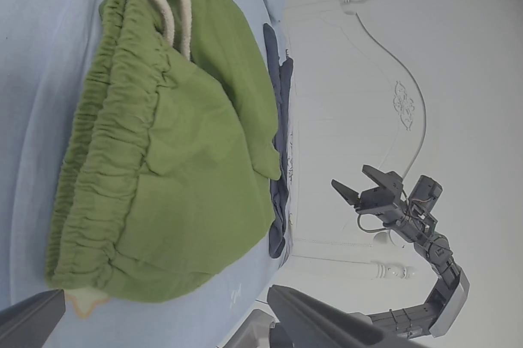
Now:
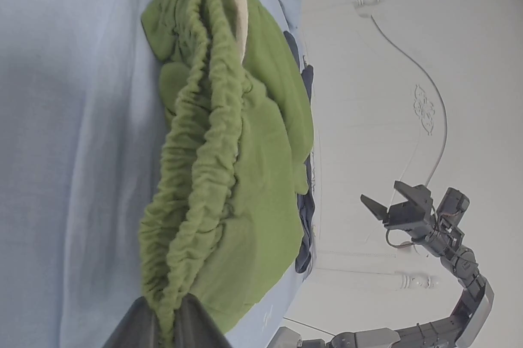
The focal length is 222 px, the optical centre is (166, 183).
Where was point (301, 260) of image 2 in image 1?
[274, 244]
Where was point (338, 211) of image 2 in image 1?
[315, 200]
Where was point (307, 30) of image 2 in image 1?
[294, 25]
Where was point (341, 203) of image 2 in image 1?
[319, 194]
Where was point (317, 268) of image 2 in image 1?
[294, 255]
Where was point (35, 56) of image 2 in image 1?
[5, 39]
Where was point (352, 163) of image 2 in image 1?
[330, 154]
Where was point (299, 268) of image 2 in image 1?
[272, 253]
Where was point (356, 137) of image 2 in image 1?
[335, 129]
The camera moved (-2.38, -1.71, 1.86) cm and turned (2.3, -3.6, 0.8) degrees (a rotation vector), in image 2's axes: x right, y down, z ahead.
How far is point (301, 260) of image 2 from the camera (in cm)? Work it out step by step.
In image 1: (274, 244)
Lens distortion: too large to triangulate
Depth ≈ 51.6 cm
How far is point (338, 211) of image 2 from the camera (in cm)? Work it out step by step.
In image 1: (315, 200)
Lens distortion: too large to triangulate
Depth ≈ 77.3 cm
